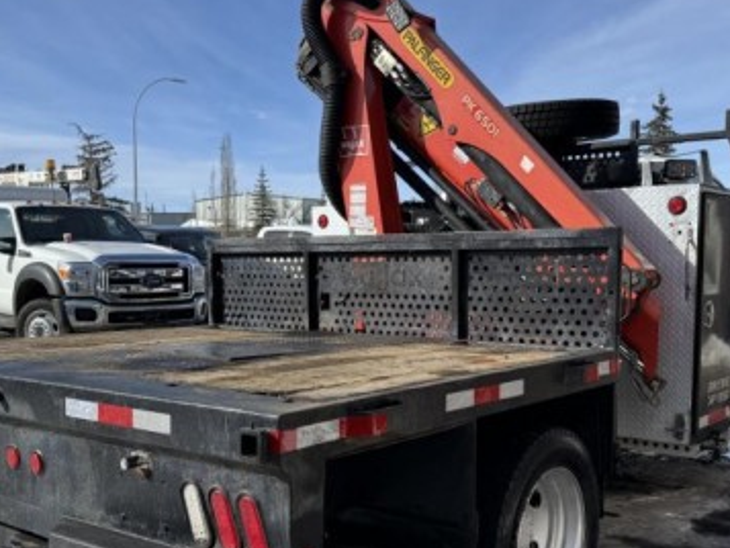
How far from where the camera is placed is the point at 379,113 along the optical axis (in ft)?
18.6

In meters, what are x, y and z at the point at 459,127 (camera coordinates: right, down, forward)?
(0.54, -0.83, 5.31)

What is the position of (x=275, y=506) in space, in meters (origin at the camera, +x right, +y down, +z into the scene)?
(-0.25, 0.63, 2.45)

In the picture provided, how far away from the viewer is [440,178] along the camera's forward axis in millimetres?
5607

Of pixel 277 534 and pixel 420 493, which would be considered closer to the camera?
pixel 277 534

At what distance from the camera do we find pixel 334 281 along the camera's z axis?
16.1ft

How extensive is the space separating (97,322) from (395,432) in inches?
358

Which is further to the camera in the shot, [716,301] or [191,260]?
[191,260]

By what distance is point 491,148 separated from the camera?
520cm

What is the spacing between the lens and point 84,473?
2970 millimetres

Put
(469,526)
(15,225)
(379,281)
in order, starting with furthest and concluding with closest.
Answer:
1. (15,225)
2. (379,281)
3. (469,526)

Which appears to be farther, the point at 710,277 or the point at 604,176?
the point at 604,176

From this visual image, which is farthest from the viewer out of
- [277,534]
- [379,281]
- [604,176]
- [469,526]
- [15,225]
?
[15,225]

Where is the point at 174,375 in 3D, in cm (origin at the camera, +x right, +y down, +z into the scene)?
(-66, 35, 316)

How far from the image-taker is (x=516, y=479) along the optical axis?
10.7 feet

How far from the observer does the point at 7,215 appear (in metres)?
12.5

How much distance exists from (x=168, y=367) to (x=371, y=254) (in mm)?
1565

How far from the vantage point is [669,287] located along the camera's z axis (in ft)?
15.6

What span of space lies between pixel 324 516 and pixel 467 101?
10.2 ft

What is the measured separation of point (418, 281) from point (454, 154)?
1174mm

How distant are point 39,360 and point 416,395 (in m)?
1.74

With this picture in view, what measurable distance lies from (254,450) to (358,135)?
3658 mm

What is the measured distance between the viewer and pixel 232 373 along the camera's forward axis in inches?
125
